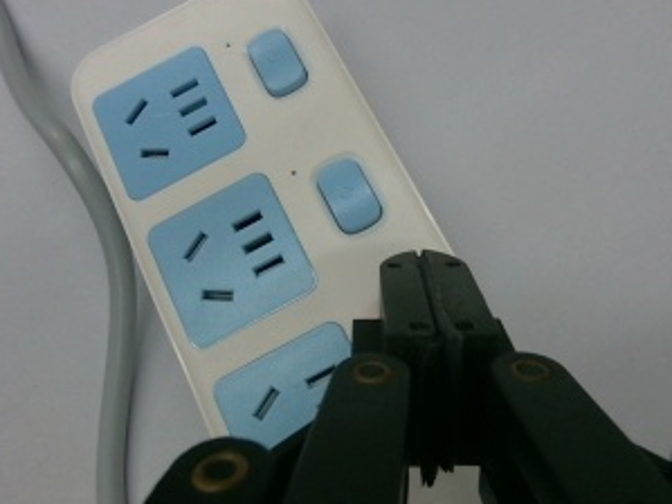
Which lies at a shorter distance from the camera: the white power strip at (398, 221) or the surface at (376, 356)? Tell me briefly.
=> The surface at (376, 356) is nearer the lens.
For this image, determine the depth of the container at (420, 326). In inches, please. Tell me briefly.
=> I can't see the container here.
